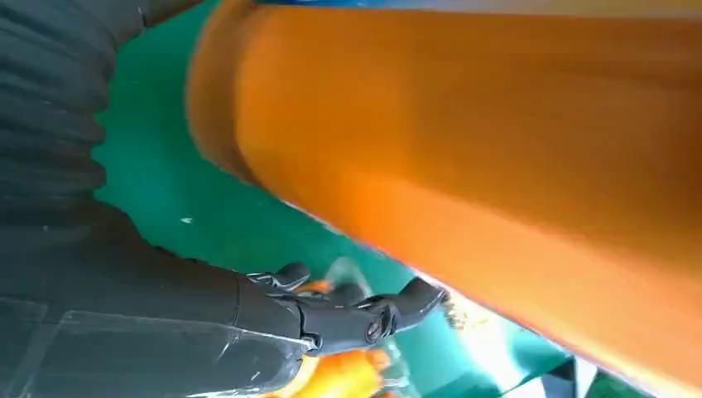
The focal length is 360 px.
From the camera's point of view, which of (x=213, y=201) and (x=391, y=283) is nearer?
(x=213, y=201)

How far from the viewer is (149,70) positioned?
0.169 metres

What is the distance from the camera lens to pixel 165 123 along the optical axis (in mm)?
186

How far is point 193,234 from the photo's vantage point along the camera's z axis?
0.232 metres

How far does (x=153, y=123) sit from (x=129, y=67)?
2.9 centimetres

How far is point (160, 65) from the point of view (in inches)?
6.66

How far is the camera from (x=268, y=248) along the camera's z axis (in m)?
0.262

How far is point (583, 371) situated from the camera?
714 millimetres

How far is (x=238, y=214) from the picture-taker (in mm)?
236

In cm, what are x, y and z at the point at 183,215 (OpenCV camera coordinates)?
(-10.4, 0.8, 22.1)

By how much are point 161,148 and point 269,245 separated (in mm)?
101

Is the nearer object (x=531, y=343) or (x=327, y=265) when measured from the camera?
(x=327, y=265)

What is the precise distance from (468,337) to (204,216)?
387 millimetres

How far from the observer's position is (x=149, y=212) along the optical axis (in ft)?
0.697

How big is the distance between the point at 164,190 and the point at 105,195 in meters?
0.030

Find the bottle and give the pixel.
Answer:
[497,124]

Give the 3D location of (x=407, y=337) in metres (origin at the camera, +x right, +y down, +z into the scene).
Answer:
(0.065, 0.156, 0.413)

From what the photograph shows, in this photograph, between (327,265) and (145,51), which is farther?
(327,265)
